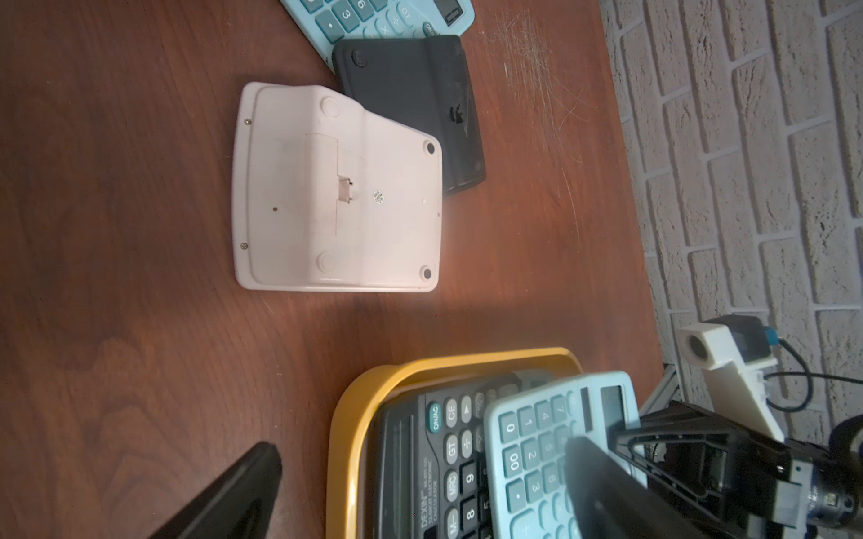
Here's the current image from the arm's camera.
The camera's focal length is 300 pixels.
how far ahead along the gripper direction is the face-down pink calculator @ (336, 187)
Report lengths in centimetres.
About 12.7 centimetres.
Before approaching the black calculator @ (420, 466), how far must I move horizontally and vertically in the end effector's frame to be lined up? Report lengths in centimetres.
It's 0.2 centimetres to the left and 8.6 centimetres down.
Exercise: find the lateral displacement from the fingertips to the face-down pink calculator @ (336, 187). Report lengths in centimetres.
About 5.4 centimetres to the left, I think.
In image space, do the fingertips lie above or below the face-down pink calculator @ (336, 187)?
In the photo, the fingertips are below the face-down pink calculator @ (336, 187).
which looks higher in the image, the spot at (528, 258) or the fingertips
In the image, the spot at (528, 258) appears higher than the fingertips.
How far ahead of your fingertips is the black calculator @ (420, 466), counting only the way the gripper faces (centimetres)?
Still 5.1 centimetres.
